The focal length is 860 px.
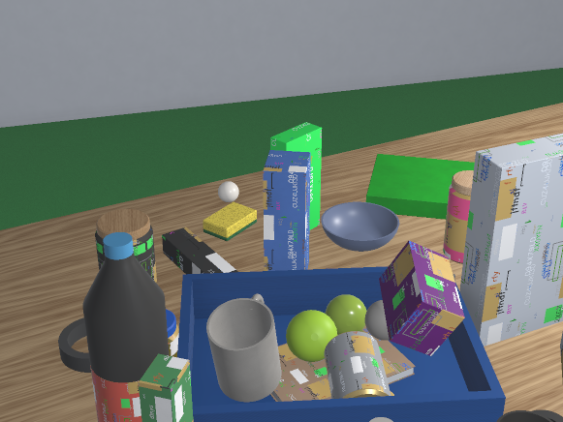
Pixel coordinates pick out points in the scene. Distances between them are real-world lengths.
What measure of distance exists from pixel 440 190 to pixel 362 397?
2.127ft

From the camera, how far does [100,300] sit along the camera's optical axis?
0.91m

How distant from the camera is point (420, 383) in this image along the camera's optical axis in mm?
1170

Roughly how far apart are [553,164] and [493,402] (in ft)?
1.07

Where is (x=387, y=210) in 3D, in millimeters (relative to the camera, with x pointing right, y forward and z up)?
(188, 1517, 1)

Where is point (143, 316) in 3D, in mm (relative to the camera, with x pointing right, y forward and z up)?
(-145, 916, -111)

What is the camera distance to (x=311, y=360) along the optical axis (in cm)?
116.7

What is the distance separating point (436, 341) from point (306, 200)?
12.45 inches

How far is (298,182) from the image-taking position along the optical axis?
1.29 metres

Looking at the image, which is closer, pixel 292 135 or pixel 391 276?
pixel 391 276

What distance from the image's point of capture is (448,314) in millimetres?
1099

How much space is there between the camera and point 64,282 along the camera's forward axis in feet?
4.58

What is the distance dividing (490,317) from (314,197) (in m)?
0.42

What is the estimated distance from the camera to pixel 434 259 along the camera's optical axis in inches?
46.40

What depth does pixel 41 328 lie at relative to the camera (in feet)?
4.22
